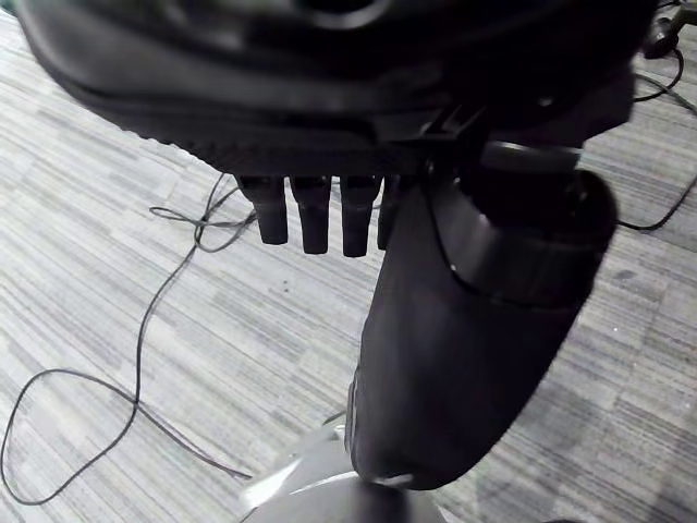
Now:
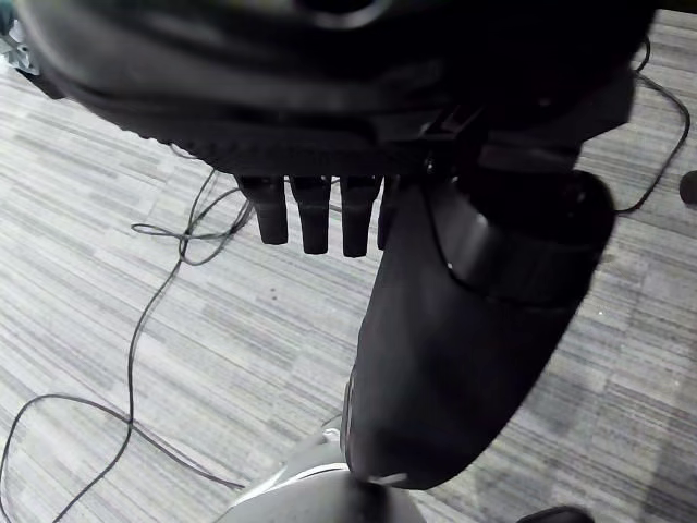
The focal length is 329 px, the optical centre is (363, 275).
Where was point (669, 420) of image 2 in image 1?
[677, 441]
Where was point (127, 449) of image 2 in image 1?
[131, 429]
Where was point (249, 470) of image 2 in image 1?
[251, 458]
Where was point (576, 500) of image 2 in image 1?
[577, 515]
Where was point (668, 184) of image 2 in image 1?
[692, 204]
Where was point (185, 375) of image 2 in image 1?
[193, 360]
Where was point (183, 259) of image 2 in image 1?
[198, 245]
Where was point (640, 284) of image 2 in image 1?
[658, 303]
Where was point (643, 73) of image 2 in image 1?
[674, 90]
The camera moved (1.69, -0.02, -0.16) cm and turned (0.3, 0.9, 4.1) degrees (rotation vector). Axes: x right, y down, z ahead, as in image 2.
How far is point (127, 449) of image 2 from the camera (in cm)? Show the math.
Same point in image 1: (131, 429)
Lens distortion: small
Without the rotation = (131, 429) rotated by (-0.3, -0.9, -4.1) degrees = (134, 449)
Shift in x = 134 − 127 = 7 px, too small to triangulate
Depth ≈ 66.1 cm
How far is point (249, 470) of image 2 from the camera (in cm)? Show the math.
Same point in image 1: (251, 458)
Lens distortion: small
Without the rotation = (251, 458) rotated by (-0.3, -0.9, -4.1) degrees = (258, 469)
Shift in x = 258 − 249 = 9 px, too small to triangulate
Depth ≈ 61.3 cm
